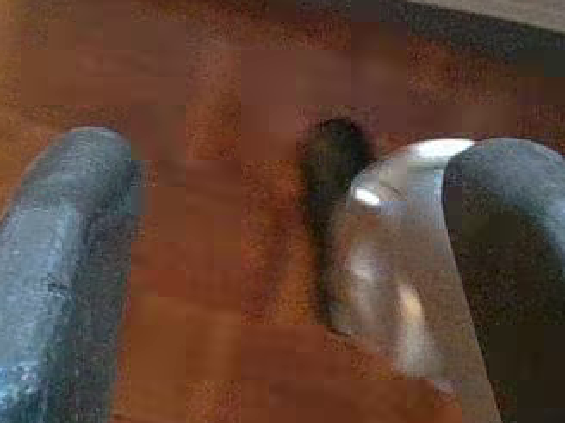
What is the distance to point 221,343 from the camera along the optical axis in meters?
0.705

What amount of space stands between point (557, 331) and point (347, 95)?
1.974 ft

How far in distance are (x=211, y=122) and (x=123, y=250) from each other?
58.0 centimetres

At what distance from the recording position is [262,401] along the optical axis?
718mm

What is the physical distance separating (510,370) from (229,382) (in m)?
0.648

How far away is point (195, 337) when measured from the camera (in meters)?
0.702

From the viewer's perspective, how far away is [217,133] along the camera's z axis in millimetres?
663

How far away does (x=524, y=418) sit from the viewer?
0.278 feet

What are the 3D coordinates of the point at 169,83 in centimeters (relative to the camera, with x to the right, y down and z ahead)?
(-10.9, -12.3, 65.2)

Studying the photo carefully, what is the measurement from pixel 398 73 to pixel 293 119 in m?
0.111

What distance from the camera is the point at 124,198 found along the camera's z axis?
90 millimetres

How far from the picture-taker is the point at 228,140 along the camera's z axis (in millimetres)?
663

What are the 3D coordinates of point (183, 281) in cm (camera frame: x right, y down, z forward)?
(-9.9, 6.7, 69.4)

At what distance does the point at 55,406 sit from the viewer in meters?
0.061

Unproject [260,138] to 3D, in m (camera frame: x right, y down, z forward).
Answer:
(-0.022, -0.071, 0.664)

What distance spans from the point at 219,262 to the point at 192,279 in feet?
0.107

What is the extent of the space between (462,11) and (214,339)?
431mm

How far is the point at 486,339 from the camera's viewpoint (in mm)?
96
